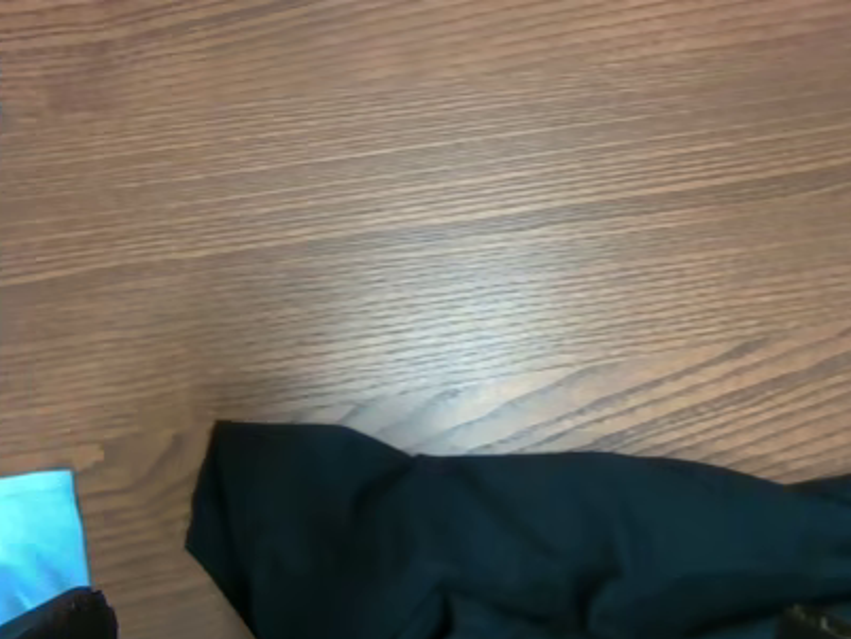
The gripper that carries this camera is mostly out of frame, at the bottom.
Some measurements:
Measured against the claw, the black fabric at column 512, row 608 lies right.
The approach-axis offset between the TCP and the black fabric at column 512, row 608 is 21 centimetres.
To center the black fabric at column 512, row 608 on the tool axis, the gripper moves 4 centimetres to the right and 20 centimetres down.
